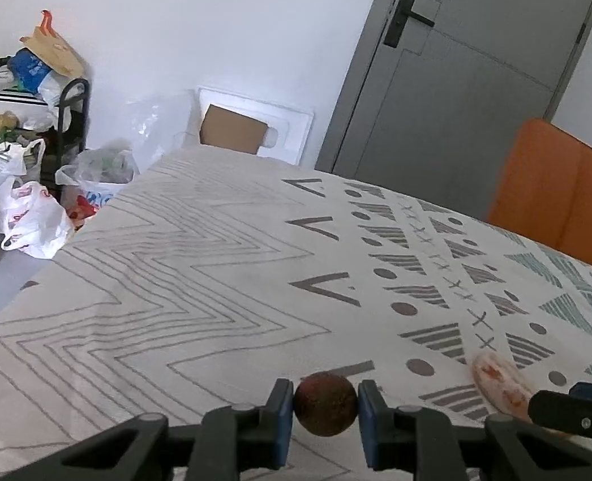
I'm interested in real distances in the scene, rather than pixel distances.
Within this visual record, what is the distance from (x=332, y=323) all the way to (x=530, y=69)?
170.5 cm

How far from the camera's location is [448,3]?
1346 millimetres

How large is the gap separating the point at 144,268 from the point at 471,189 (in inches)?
67.35

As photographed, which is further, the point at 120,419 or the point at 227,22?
the point at 227,22

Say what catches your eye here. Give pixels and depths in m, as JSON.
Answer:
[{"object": "small dark-brown round fruit", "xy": [325, 403], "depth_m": 0.126}, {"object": "patterned tablecloth", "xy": [197, 275], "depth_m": 0.247}]

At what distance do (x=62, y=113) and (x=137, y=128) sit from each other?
12.53 inches

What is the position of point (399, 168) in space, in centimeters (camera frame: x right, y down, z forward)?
(41.9, -30.1, 167.6)

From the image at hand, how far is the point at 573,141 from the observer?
0.72 meters

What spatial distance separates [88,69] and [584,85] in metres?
2.00

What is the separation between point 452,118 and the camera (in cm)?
156.9

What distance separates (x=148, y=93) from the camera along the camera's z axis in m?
1.54

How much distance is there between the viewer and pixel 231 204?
0.34 metres

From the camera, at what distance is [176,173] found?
14.28 inches

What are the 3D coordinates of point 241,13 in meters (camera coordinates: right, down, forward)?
(-0.215, -0.852, 1.403)

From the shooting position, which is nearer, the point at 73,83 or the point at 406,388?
the point at 406,388

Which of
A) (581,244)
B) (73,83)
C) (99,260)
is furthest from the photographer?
(73,83)

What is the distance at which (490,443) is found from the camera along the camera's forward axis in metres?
0.08

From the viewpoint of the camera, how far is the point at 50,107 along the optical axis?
1318 millimetres
